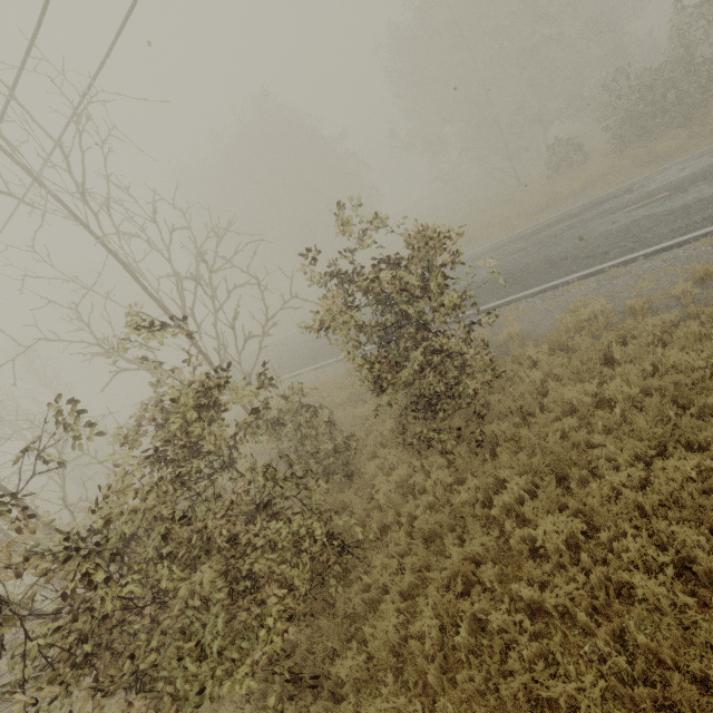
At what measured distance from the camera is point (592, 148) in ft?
72.0

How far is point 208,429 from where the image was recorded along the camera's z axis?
4.84 metres

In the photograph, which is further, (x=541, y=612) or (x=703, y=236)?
(x=703, y=236)

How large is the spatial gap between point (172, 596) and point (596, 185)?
2212cm

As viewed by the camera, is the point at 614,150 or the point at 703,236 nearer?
the point at 703,236

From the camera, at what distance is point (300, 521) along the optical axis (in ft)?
18.9

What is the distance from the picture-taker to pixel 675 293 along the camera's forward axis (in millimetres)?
8336

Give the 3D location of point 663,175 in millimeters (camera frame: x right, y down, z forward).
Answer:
(11663, -6879, 13547)

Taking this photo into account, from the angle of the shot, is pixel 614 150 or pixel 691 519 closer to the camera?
pixel 691 519

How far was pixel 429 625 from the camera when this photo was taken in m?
5.12

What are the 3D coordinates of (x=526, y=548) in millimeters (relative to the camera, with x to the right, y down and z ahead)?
(2602, 2944, 5461)

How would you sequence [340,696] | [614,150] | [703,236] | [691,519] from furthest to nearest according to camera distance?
[614,150] > [703,236] > [340,696] > [691,519]

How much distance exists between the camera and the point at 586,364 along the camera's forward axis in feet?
25.7

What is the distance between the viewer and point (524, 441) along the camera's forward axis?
7258 mm

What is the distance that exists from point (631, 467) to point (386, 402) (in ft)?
14.7

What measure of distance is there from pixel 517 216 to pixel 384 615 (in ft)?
67.6

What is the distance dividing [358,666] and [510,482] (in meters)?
3.83

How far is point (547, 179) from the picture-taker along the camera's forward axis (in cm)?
2239

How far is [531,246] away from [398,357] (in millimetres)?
11156

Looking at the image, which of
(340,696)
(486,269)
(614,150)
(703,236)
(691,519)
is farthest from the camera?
(614,150)

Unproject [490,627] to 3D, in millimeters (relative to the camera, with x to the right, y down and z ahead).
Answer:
(1865, 3769, 4953)

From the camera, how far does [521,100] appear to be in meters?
27.3
